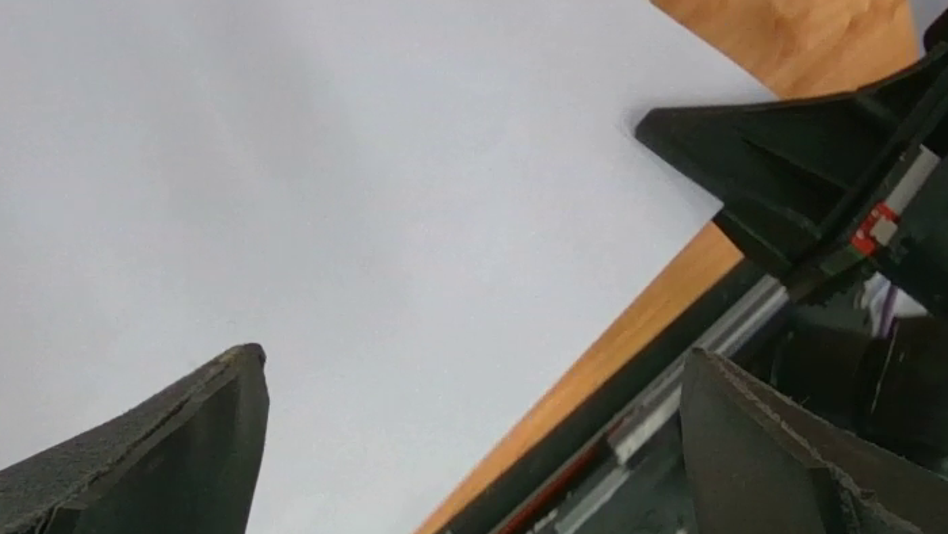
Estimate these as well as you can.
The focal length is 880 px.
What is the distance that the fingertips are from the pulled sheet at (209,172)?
21.4 cm
